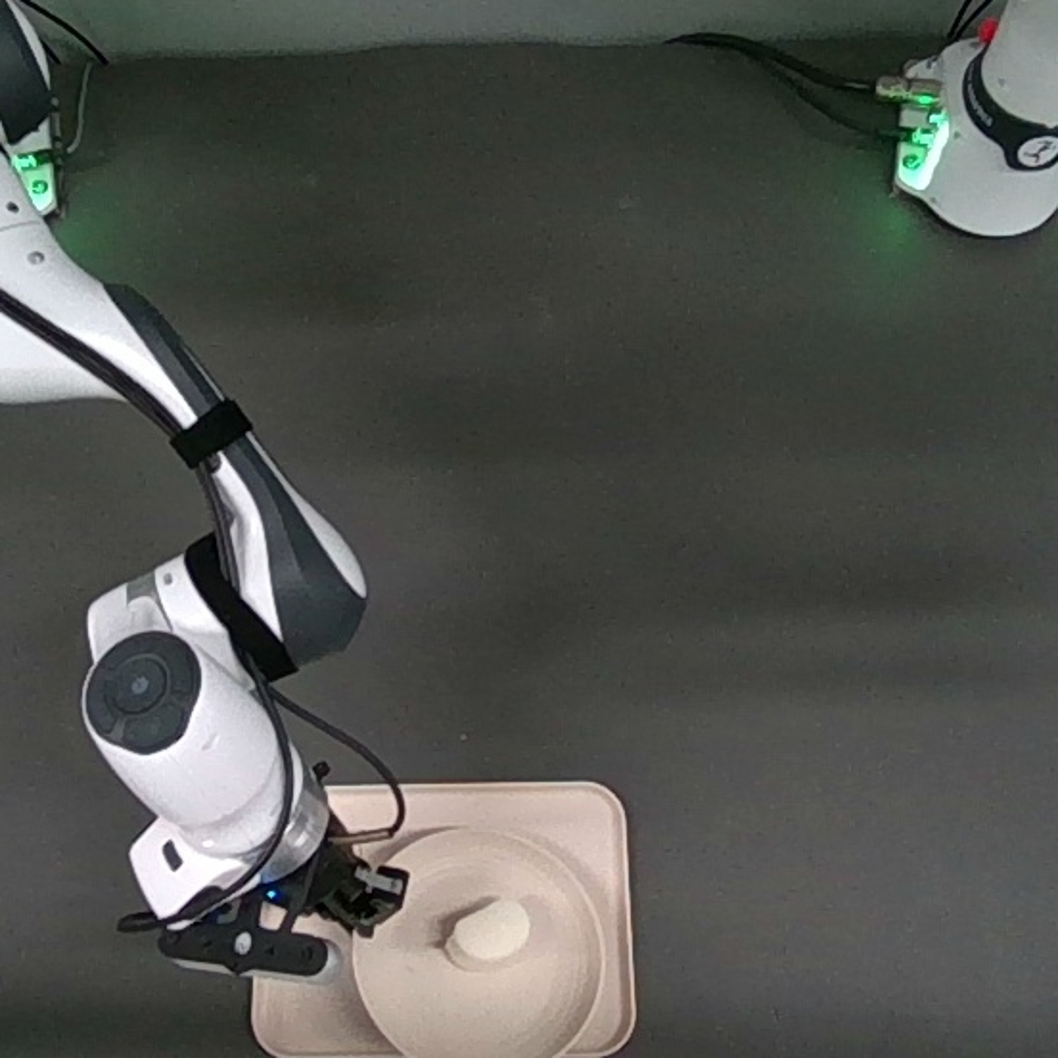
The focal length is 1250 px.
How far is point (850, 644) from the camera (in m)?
1.086
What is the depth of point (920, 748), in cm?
105.1
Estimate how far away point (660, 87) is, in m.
1.303
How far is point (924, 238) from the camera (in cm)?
122.9
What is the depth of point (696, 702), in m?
1.076
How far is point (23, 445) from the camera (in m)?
1.190
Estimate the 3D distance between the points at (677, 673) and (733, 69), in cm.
66.7
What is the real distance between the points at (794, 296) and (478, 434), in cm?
33.9
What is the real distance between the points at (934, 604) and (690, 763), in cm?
26.1
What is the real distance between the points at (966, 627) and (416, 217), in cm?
65.3
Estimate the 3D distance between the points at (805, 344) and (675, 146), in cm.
25.6
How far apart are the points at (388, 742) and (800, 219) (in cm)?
66.4
